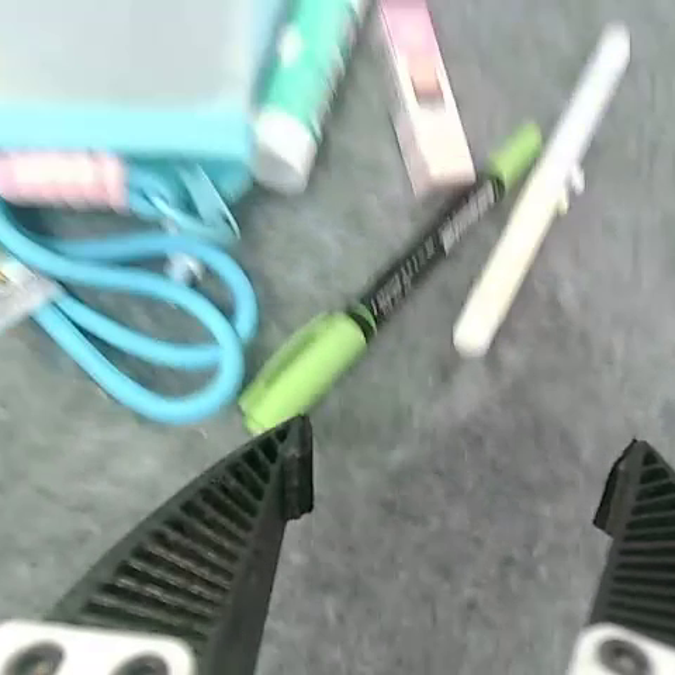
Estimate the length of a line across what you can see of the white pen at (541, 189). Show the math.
Physical size: about 1.6 cm
Opposite edges: (526, 182), (566, 202)
Apparent size = sqrt((566 - 526)^2 + (202 - 182)^2) = 45 px
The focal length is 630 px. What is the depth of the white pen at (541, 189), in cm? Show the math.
Depth = focal length * physical size / apparent size = 630 * 1.6 / 45 = 22.4 cm
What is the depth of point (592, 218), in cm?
22.5
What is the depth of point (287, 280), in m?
0.19
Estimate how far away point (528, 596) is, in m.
0.18
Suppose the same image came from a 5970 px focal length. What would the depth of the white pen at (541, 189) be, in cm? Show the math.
Depth = focal length * physical size / apparent size = 5970 * 1.6 / 45 = 212.3 cm
